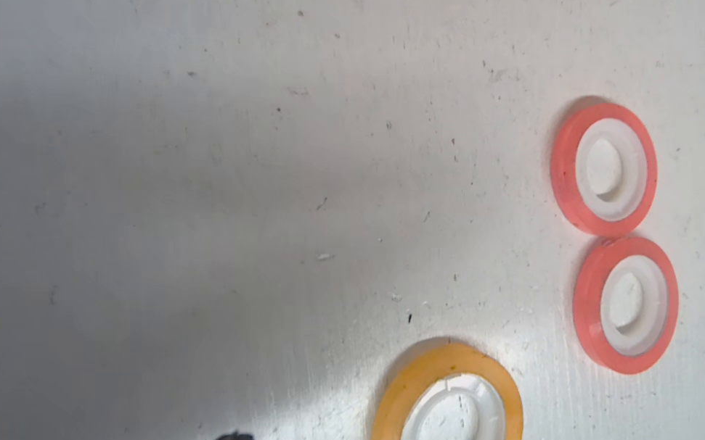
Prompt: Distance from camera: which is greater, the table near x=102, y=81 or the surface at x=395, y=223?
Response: the surface at x=395, y=223

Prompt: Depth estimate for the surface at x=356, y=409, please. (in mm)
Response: Looks like 171 mm.

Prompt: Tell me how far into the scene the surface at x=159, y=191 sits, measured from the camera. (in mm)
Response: I'd estimate 150 mm.

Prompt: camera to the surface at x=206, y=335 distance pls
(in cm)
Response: Somewhere near 15.7 cm.

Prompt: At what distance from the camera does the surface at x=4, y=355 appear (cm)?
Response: About 14.5 cm.

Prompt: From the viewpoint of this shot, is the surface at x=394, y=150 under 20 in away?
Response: yes

